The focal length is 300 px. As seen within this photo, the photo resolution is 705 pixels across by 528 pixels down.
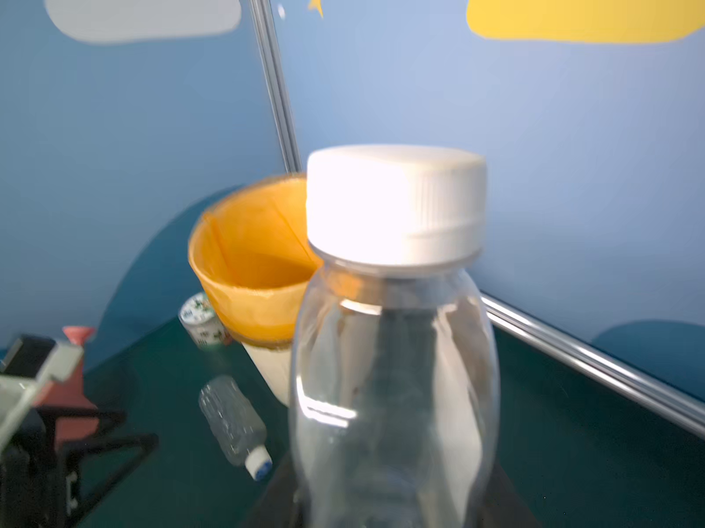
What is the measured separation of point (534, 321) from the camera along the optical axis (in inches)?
20.25

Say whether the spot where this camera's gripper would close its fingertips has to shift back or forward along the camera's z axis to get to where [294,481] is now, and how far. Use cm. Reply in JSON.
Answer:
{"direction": "back", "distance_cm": 3.1}

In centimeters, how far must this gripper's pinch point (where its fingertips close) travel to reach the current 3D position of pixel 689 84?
42.1

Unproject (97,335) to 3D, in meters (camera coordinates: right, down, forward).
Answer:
(-0.520, 0.136, 0.656)

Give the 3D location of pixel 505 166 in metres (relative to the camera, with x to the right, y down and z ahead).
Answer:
(0.238, -0.142, 0.439)

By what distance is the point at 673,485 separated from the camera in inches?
15.37

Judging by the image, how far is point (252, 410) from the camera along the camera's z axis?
486 millimetres

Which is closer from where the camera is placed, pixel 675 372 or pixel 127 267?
pixel 675 372

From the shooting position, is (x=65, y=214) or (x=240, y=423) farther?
(x=65, y=214)

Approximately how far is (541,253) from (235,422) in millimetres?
539

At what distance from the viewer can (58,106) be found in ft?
1.59

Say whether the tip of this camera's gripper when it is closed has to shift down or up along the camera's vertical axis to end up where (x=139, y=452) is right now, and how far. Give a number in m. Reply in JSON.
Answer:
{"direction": "down", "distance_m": 0.125}

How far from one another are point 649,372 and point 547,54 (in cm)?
45.5

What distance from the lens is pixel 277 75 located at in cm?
68.6

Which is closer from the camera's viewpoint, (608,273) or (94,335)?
(608,273)

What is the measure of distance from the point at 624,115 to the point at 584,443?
1.425 feet

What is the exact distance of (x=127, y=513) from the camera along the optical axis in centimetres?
45.5

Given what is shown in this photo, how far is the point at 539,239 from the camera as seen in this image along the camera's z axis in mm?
457

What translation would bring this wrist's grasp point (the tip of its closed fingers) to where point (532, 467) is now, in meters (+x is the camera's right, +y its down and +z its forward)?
(0.252, 0.230, 0.331)

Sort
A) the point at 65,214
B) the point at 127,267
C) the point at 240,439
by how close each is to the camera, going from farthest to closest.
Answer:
the point at 127,267 > the point at 65,214 > the point at 240,439

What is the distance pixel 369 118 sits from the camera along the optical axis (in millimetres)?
592

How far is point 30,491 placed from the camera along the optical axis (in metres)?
0.27

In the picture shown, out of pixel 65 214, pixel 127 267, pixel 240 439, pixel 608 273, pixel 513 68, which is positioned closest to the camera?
pixel 513 68

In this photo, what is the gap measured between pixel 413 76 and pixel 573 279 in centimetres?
40.1

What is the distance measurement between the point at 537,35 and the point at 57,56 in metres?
0.68

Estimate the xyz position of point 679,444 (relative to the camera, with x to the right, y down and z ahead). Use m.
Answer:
(0.490, 0.254, 0.422)

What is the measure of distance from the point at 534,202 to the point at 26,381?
1.976 ft
